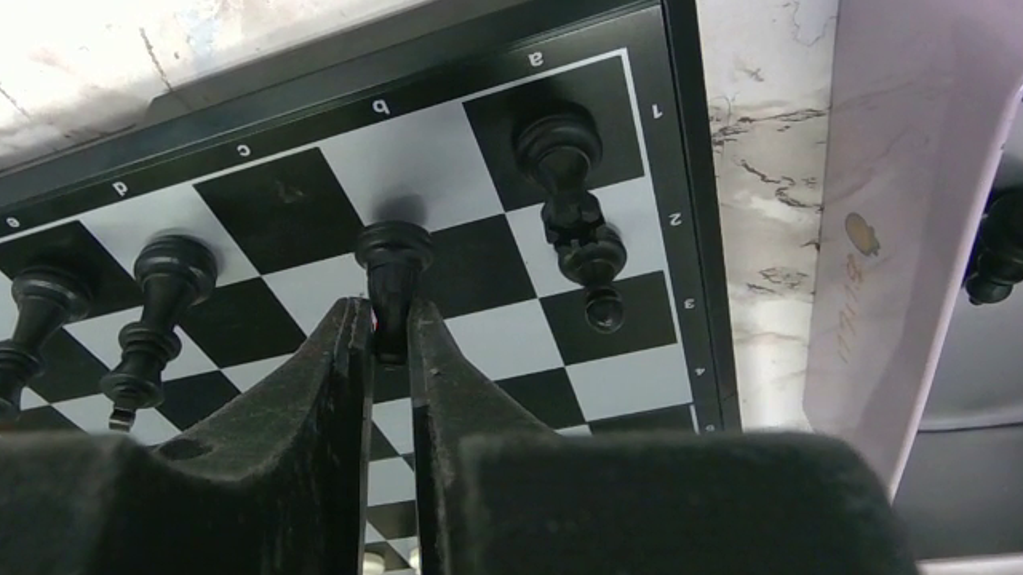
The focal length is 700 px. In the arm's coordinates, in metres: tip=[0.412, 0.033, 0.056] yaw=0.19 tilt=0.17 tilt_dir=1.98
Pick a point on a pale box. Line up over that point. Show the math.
Pale box: at (948, 155)
Spot straight below the gripper: (392, 285)
Gap right in the image ≈ 0.093 m
Gap up in the image ≈ 0.045 m
Image right, in the arm's axes = (cos(yaw), sin(yaw)) = (cos(0.19), sin(0.19)) = (0.982, 0.189)
Image up, in the arm's axes = (-sin(yaw), cos(yaw)) = (-0.189, 0.982)
Move = gap right × image right + gap up × image up = 0.093 × (0.982, 0.189) + 0.045 × (-0.189, 0.982) = (0.083, 0.062) m
New position = tip + move = (0.412, 0.033) + (0.083, 0.062) = (0.495, 0.095) m
Distance to move = √(0.083² + 0.062²) = 0.104 m
Lined up before moving (within 0.02 m)? 0.104 ≥ 0.02, so no
